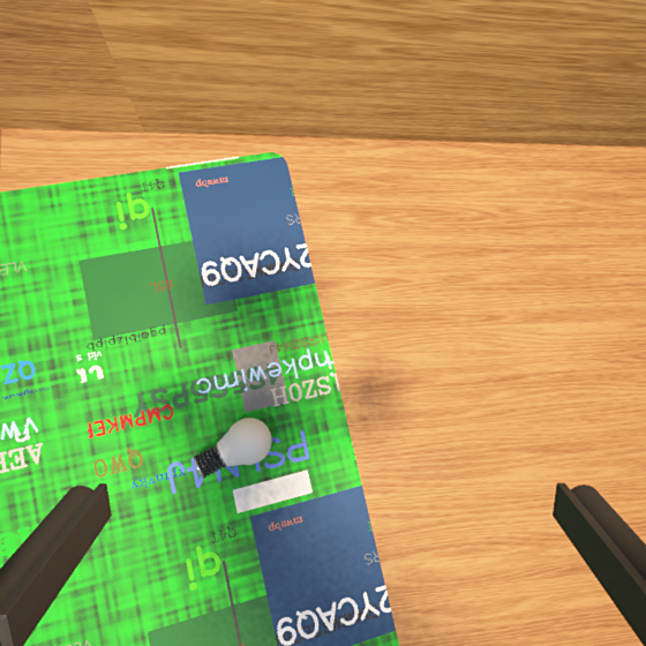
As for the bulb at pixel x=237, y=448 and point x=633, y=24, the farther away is point x=633, y=24.
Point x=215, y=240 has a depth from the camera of 345 millimetres.
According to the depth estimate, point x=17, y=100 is 1232 millimetres from the camera.
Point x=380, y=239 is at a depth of 364 millimetres.
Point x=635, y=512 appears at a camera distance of 366 millimetres.
